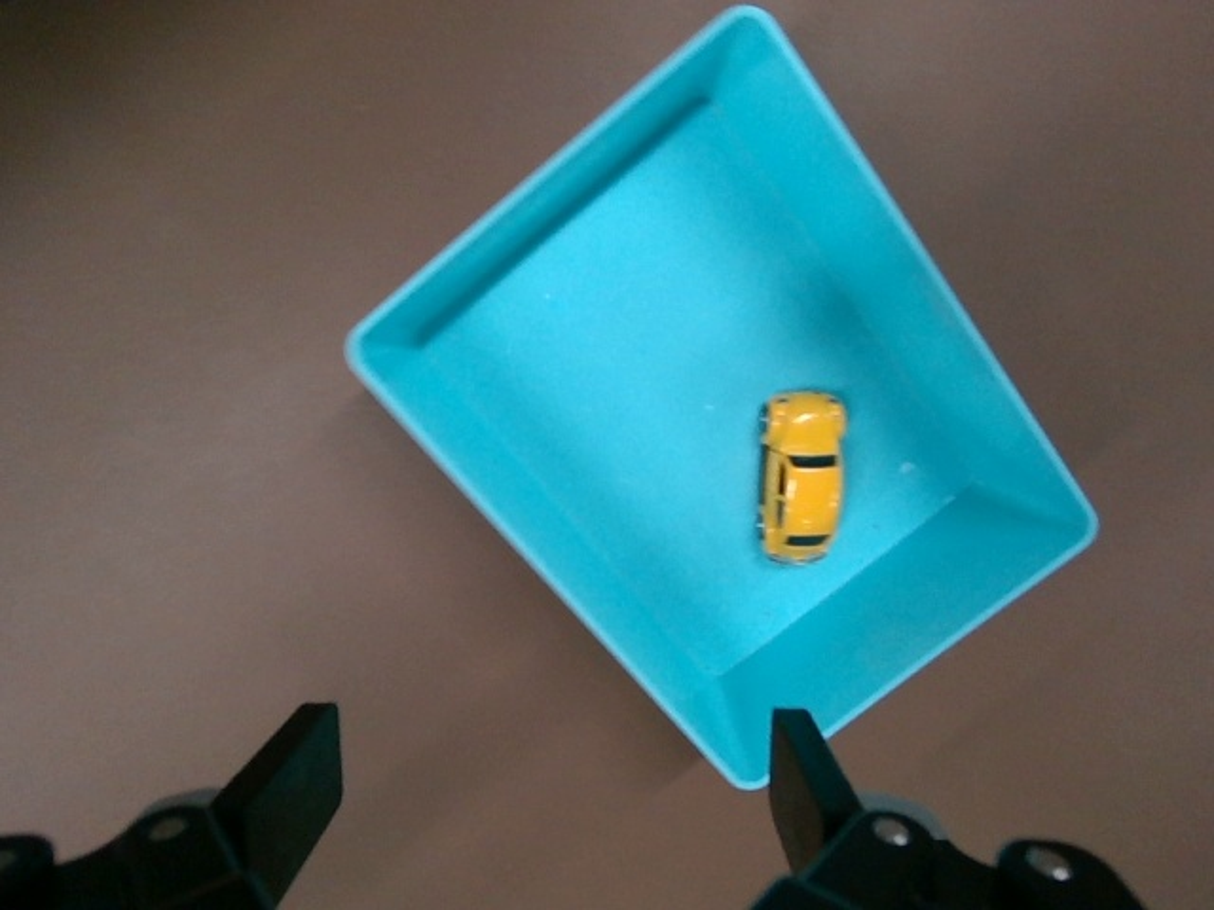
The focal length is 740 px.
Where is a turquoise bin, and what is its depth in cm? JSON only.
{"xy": [710, 256], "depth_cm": 44.0}
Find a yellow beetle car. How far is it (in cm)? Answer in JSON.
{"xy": [803, 421], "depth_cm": 44.1}
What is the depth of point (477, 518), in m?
0.464
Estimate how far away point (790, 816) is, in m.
0.132
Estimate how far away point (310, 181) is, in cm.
41.2
